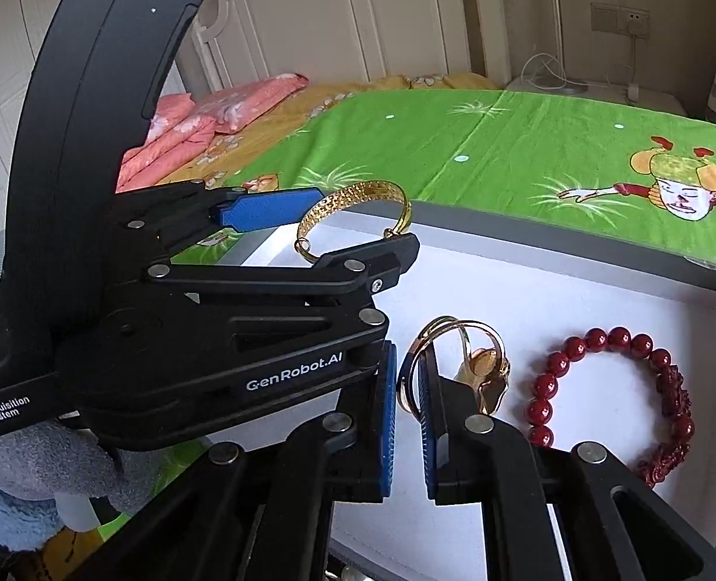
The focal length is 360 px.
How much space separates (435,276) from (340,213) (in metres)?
0.090

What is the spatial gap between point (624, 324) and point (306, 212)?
17.4 cm

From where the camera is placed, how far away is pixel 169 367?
0.224 feet

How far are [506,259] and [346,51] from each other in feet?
4.222

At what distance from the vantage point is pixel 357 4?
3.154 feet

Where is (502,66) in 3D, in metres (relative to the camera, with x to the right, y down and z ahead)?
(0.415, -0.671, 0.868)

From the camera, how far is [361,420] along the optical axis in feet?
0.270

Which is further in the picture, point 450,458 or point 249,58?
point 249,58

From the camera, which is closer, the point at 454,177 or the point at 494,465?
the point at 494,465

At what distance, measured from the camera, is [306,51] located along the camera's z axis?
1225mm

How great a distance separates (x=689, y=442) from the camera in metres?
0.092

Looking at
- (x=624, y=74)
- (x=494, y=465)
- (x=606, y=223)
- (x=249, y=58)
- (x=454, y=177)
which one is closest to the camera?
(x=494, y=465)

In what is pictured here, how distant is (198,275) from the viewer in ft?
0.319

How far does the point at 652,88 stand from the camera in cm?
65.1

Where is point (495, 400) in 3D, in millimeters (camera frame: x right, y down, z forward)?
(50, 42, 124)

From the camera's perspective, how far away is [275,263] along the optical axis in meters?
0.256

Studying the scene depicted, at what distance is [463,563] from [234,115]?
1387 millimetres
